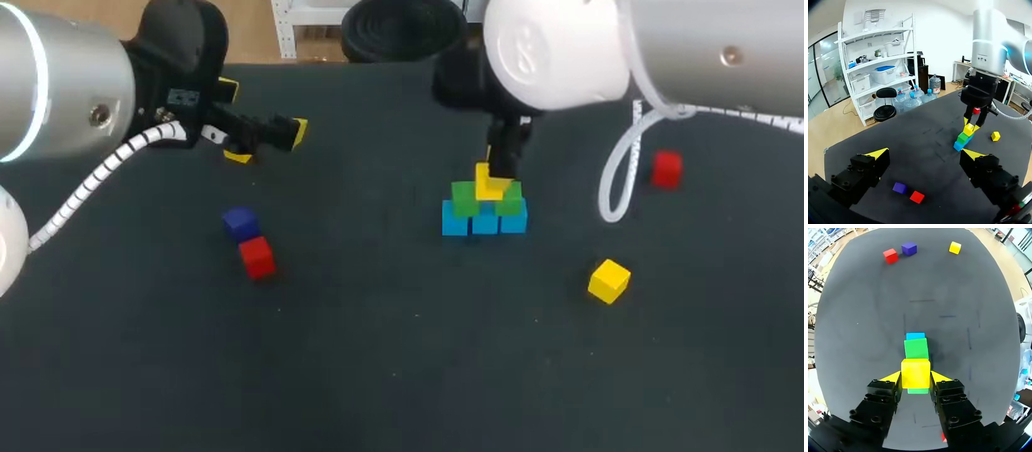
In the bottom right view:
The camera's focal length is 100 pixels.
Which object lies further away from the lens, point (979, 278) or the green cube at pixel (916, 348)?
point (979, 278)

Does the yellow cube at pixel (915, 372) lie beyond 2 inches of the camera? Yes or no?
yes

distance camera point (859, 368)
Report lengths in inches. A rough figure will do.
about 7 inches

